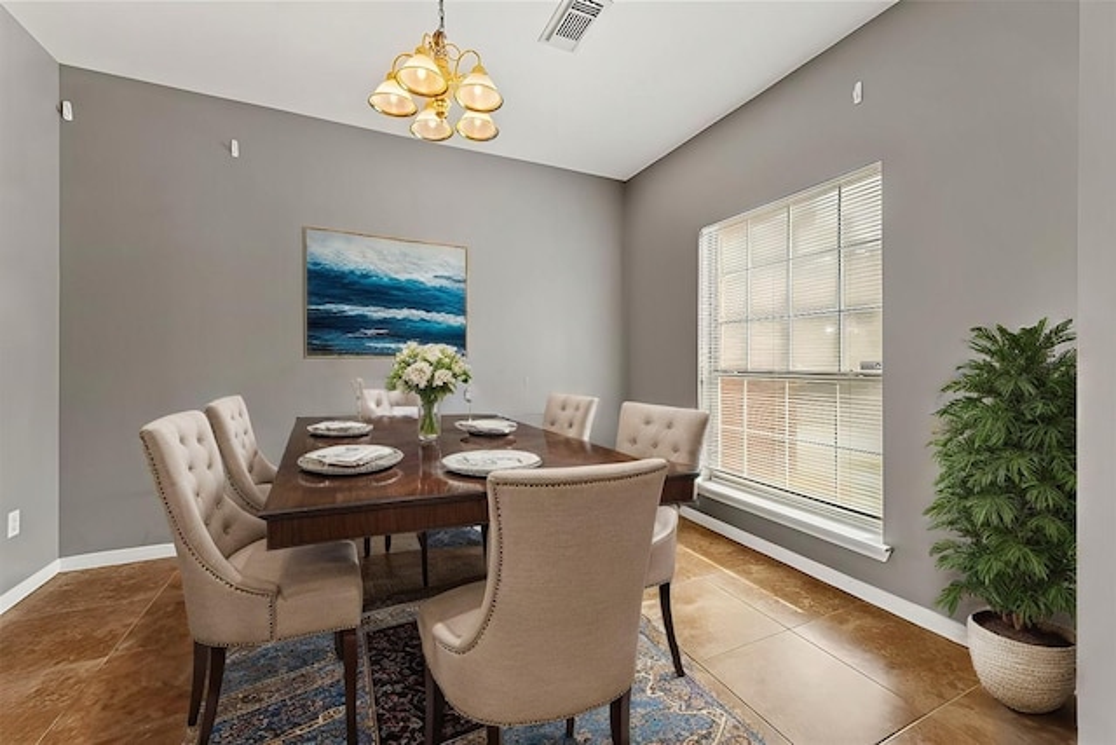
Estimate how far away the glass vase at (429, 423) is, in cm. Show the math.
Edge pixels: (429, 400), (429, 442)
True size ≈ 18.4 cm
Size in the image = 442 - 400 = 42 px
Focal length ≈ 480 px
Distance from the camera = focal length * true size / size in the image = 480 * 18.4 / 42 = 210.3 cm
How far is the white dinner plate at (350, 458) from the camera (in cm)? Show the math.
Edge pixels: (298, 458), (403, 458)
True size ≈ 35.5 cm
Size in the image = 403 - 298 = 105 px
Distance from the camera = focal length * true size / size in the image = 480 * 35.5 / 105 = 162.3 cm
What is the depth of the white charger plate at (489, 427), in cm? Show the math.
Edge pixels: (455, 426), (517, 429)
True size ≈ 31.0 cm
Size in the image = sqrt((517 - 455)^2 + (429 - 426)^2) = 62 px
Distance from the camera = focal length * true size / size in the image = 480 * 31.0 / 62 = 240.0 cm
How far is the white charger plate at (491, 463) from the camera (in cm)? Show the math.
Edge pixels: (442, 466), (541, 460)
True size ≈ 33.9 cm
Size in the image = sqrt((541 - 442)^2 + (466 - 460)^2) = 99 px
Distance from the camera = focal length * true size / size in the image = 480 * 33.9 / 99 = 164.4 cm
